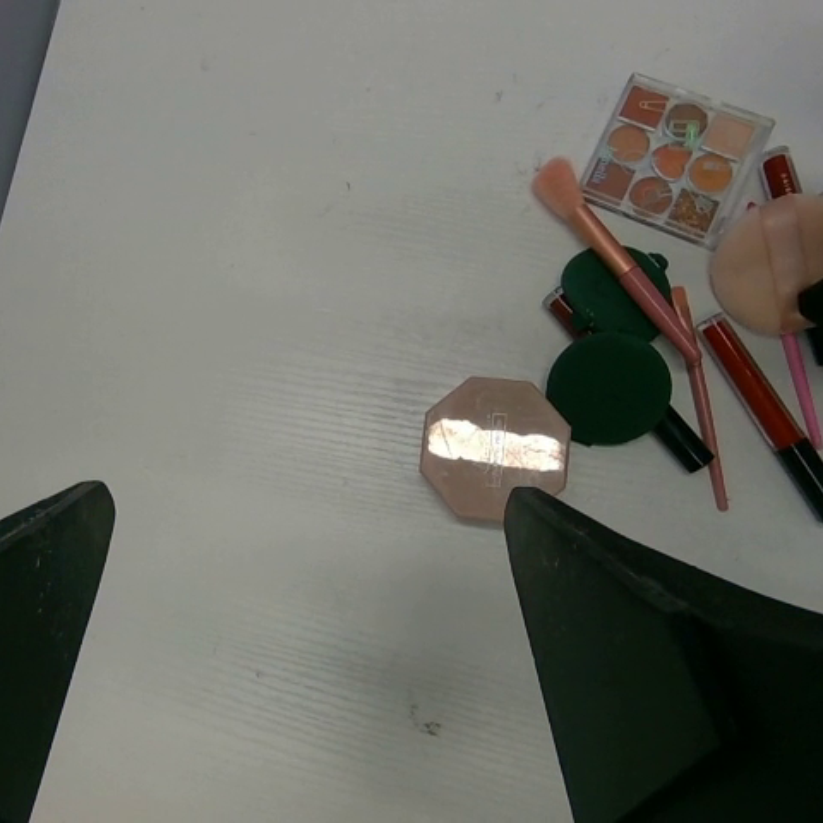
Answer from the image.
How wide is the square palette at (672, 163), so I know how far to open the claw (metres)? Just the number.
0.070

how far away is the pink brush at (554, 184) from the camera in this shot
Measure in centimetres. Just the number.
32.0

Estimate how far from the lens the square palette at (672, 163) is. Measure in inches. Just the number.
12.5

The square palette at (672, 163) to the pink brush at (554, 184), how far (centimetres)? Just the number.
5.8

